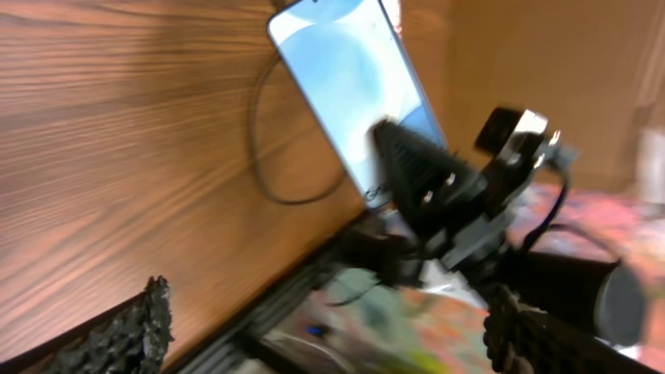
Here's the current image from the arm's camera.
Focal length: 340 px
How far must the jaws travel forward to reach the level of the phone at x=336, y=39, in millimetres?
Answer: 170 mm
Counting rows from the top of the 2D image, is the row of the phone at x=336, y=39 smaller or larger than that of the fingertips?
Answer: smaller
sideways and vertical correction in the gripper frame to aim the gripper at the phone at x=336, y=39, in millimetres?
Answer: right by 2 mm, then up by 62 mm
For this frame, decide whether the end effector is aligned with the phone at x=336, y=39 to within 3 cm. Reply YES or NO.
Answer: NO
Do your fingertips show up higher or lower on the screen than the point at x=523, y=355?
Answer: higher
